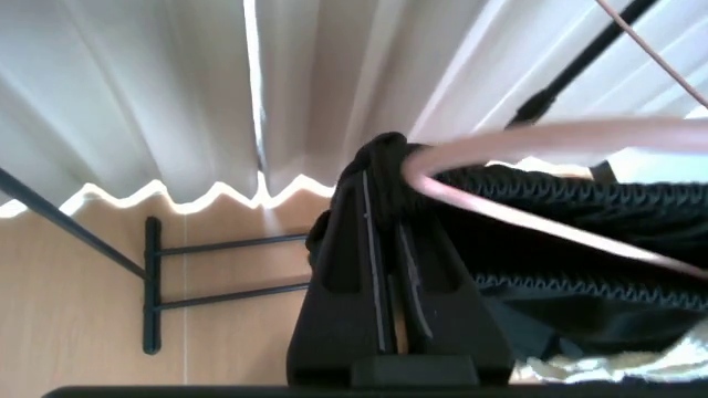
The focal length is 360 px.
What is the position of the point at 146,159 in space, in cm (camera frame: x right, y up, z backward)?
(-54.6, 11.1, -94.9)

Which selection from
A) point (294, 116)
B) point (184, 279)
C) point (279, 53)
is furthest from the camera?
point (184, 279)

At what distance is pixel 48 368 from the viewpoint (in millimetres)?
944

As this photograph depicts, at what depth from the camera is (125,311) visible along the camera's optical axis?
1033 millimetres

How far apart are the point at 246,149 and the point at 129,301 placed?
0.570 metres

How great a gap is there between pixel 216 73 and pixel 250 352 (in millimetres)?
787

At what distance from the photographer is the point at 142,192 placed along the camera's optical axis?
1.123 metres

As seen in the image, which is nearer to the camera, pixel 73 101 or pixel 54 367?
pixel 73 101

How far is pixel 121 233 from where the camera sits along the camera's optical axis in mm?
1117

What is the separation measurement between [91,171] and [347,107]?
703 millimetres

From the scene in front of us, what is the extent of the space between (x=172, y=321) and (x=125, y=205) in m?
0.410

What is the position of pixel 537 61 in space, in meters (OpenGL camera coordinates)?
(0.437, 0.332, -0.843)

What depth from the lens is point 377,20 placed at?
2.195 feet

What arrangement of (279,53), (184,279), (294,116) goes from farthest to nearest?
(184,279) > (294,116) > (279,53)

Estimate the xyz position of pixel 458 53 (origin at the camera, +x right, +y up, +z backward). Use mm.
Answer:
(231, 322, -778)

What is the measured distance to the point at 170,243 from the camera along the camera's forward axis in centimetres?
113.4

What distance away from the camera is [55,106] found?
71.9 cm

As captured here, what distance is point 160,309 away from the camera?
1041 millimetres

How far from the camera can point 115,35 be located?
0.604m

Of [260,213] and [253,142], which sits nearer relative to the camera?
[253,142]

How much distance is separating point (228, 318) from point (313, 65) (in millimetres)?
775

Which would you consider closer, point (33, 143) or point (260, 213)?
point (33, 143)

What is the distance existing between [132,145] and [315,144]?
18.07 inches
